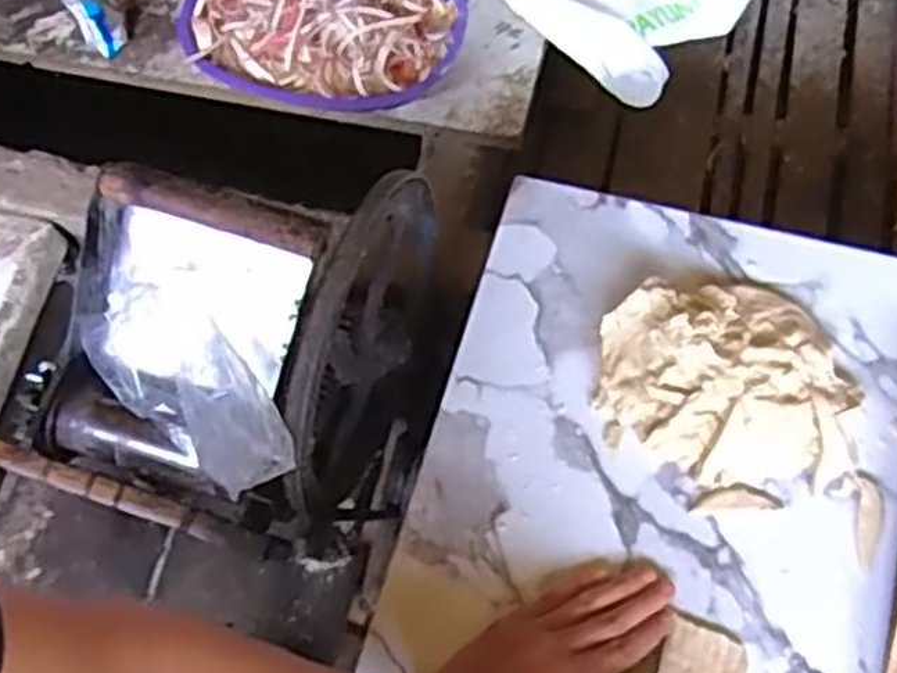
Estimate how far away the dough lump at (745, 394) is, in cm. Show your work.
Endpoints: (592, 396), (863, 396)
Physical size ≈ 18.4 cm
Size in pixels = 863 - 592 = 271 px
Focal length ≈ 950 px
Distance from the camera = focal length · physical size / size in pixels = 950 · 18.4 / 271 = 64.5 cm
